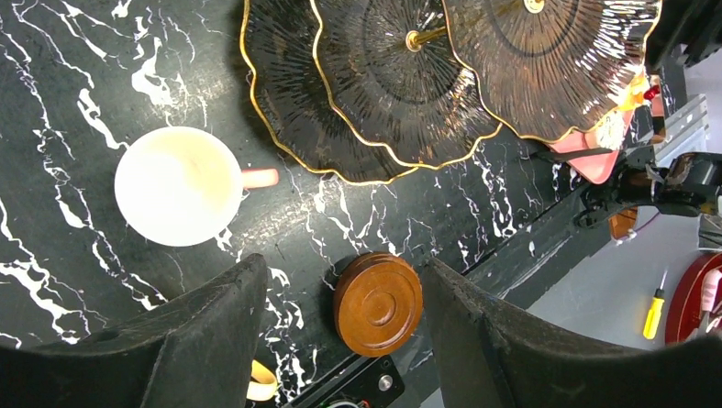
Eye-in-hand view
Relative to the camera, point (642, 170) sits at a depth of 65.5 cm.
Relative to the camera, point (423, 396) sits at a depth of 53.2 cm.
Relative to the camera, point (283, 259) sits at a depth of 41.7 cm.
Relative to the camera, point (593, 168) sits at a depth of 62.7 cm.
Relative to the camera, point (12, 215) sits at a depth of 30.3 cm.
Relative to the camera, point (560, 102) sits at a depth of 22.4 cm.
